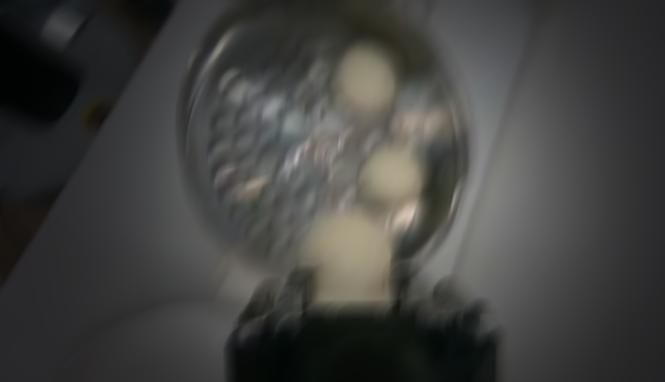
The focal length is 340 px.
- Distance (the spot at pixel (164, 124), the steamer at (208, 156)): 18.1 centimetres
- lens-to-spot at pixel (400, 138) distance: 40.9 centimetres
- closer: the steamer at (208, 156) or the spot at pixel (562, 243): the steamer at (208, 156)
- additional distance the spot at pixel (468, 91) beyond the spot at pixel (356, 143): 26.6 centimetres
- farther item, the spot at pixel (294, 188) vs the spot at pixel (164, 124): the spot at pixel (164, 124)
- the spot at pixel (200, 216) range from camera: 47.8 centimetres
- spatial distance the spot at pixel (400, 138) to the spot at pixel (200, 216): 29.3 centimetres
